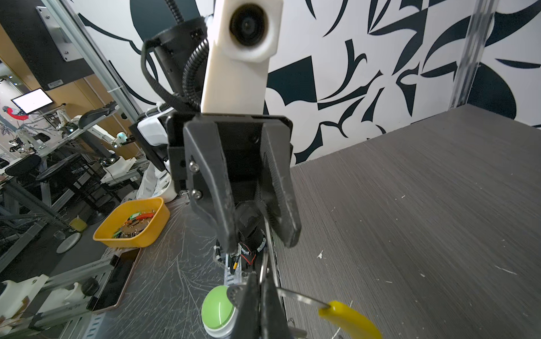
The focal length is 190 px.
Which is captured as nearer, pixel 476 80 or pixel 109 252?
pixel 109 252

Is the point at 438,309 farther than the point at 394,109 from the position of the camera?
No

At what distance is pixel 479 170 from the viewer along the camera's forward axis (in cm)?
48.3

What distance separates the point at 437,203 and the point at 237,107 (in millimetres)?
509

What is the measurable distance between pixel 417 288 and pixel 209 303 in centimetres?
38.8

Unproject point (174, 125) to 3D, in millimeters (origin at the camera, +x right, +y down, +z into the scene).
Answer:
(-70, -30, 137)

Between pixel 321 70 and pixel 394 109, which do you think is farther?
pixel 394 109

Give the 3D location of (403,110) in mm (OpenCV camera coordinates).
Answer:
(473, -197, 721)

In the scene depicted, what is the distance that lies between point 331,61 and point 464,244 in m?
0.51

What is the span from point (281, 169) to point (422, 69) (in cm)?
77.3

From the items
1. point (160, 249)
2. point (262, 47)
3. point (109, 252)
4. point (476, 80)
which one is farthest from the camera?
point (476, 80)

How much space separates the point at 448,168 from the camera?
0.51 metres

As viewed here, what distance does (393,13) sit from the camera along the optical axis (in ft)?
1.82

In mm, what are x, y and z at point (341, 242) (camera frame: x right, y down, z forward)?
(159, 154, 444)

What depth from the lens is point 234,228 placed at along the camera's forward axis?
0.09m

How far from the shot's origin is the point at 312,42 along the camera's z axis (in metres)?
0.56

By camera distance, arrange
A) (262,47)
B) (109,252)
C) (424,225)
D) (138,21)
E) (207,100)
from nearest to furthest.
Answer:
(262,47)
(207,100)
(424,225)
(138,21)
(109,252)

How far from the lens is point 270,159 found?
132 mm

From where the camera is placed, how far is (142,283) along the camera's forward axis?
50.3 centimetres

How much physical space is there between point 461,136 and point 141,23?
0.90m

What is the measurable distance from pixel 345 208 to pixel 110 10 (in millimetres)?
736

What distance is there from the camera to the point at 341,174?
600 millimetres

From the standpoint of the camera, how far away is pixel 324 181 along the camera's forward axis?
59.5cm
